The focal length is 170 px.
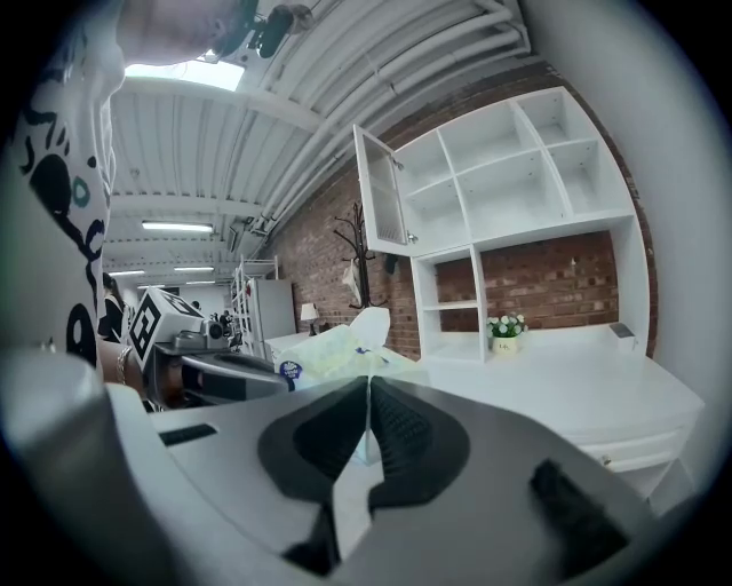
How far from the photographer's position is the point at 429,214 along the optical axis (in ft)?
3.20

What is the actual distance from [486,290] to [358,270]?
0.79 metres

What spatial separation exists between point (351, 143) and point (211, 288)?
577.9 centimetres

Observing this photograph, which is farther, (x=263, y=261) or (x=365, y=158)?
(x=263, y=261)

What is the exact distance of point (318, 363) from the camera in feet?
0.44

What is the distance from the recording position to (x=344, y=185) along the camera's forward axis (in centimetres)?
160.6

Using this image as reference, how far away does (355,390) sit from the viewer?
9.6cm

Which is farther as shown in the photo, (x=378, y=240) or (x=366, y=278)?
(x=366, y=278)

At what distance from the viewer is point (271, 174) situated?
195.7 centimetres

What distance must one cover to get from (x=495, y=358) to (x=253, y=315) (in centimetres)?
266.3

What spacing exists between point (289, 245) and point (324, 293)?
4.033 feet

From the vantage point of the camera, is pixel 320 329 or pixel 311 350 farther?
pixel 320 329

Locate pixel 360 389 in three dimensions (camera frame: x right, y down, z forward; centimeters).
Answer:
(-0.4, 6.1, 10.0)

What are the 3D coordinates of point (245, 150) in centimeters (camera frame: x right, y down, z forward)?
(-143.8, -168.6, 142.6)

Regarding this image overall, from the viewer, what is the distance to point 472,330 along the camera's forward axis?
0.89 meters

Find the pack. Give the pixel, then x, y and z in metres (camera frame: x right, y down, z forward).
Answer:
[331, 349], at (-0.030, 0.047, 0.137)

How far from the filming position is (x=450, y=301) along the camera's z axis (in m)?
0.99

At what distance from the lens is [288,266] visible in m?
2.63
